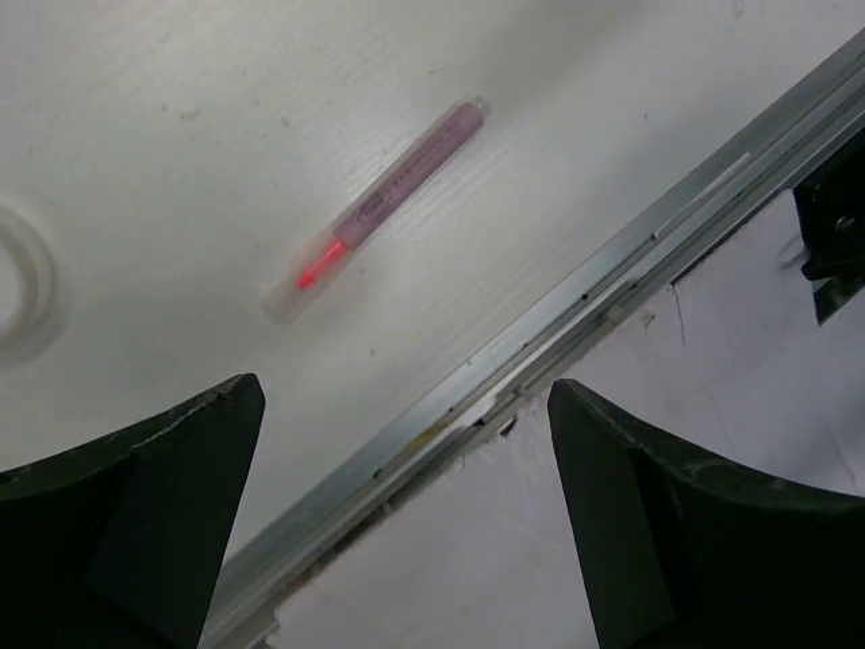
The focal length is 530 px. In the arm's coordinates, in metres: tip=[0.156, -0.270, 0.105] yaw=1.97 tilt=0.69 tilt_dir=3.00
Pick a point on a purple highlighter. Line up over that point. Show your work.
Purple highlighter: at (461, 122)
Spot straight below the gripper: (330, 309)
Error right in the picture ≈ 0.056 m
Error up in the picture ≈ 0.076 m
Picture right, in the arm's axes = (cos(yaw), sin(yaw)) = (cos(1.97), sin(1.97)) = (-0.389, 0.921)
Picture up, in the arm's axes = (-sin(yaw), cos(yaw)) = (-0.921, -0.389)
Move = error right · picture right + error up · picture up = 0.056 · (-0.389, 0.921) + 0.076 · (-0.921, -0.389) = (-0.092, 0.022) m
Goal = tip + move = (0.156, -0.270) + (-0.092, 0.022) = (0.064, -0.248) m
Distance to move = √((-0.092)² + 0.022²) = 0.095 m
Lined up to begin with (within 0.02 m)? 0.095 ≥ 0.02, so no
